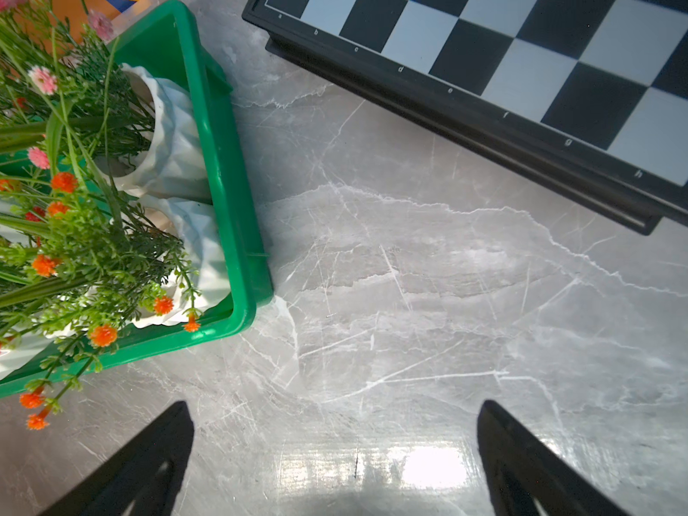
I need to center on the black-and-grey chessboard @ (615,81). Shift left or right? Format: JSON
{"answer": "right"}
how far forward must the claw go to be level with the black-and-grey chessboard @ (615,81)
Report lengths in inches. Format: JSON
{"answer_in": 4.5}
